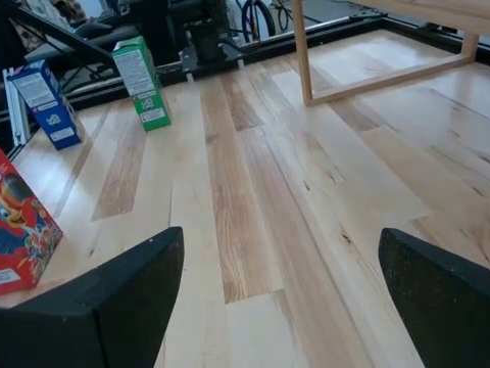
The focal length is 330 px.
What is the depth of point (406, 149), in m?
0.35
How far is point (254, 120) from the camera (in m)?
0.47
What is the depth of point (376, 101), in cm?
44.3
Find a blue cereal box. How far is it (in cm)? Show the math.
Location: (35, 81)
Edges: (34, 114), (64, 96)
Span in the image = √((64 − 34)² + (114 − 96)²) = 35 px
Physical span ≈ 5.4 cm
Distance = focal length × physical span / span in the image = 330 × 5.4 / 35 = 50.9 cm
